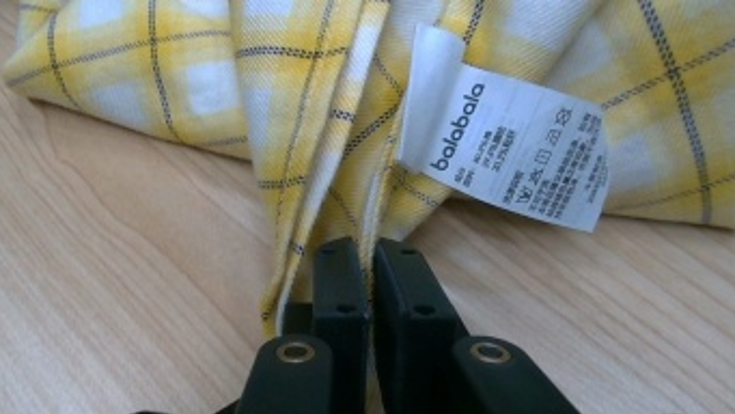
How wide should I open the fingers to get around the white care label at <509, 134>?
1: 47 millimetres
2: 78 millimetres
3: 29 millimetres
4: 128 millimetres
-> 3: 29 millimetres
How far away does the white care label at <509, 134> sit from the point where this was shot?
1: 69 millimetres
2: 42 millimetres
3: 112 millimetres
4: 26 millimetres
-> 3: 112 millimetres
